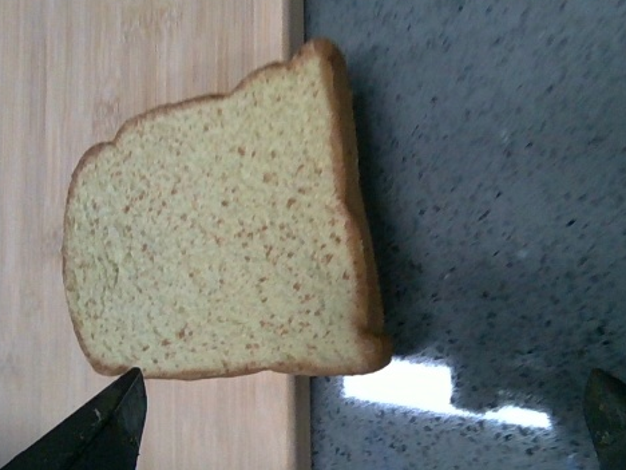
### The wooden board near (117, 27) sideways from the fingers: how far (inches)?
Left 4.0 in.

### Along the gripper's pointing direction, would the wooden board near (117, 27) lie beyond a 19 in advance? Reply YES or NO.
NO.

